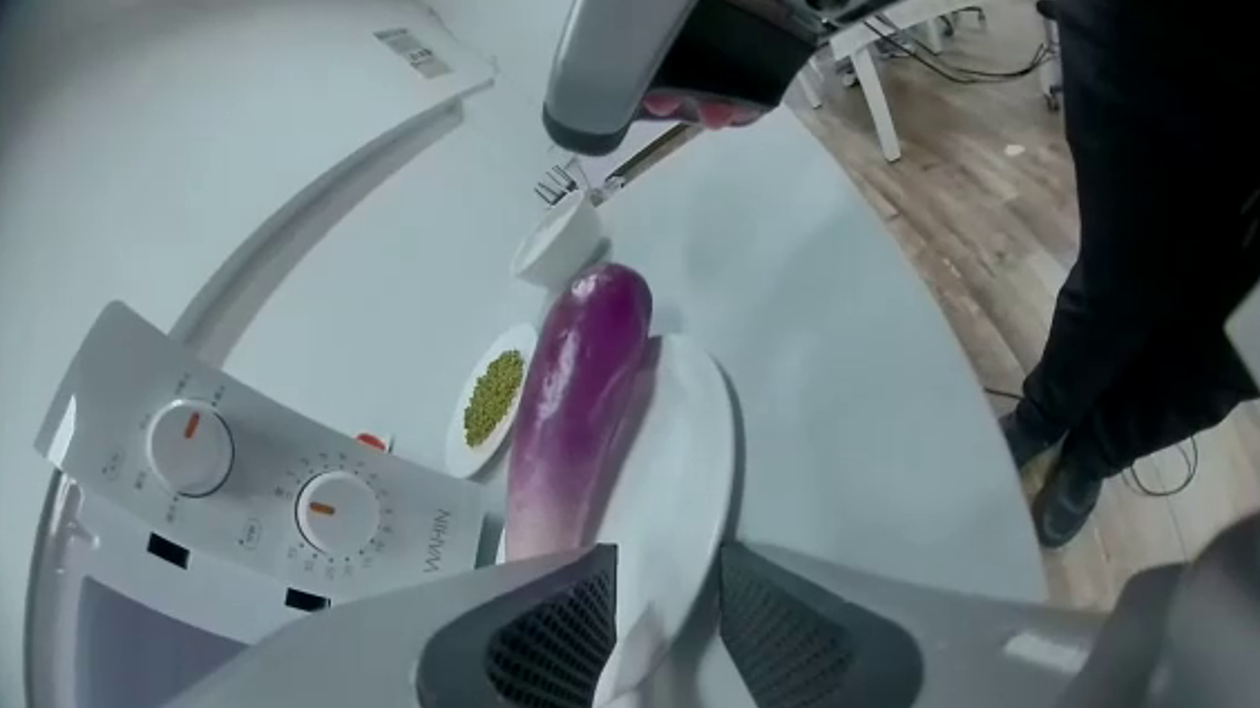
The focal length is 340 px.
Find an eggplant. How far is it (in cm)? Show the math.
Location: (573, 407)
Edge pixels: (521, 398), (619, 430)
Span in the image = √((619 - 521)² + (430 - 398)²) = 103 px
Real span ≈ 4.6 cm
Depth = focal length · real span / span in the image = 340 · 4.6 / 103 = 15.2 cm
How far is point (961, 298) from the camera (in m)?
0.702
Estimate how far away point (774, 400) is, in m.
0.129
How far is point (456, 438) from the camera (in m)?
0.290
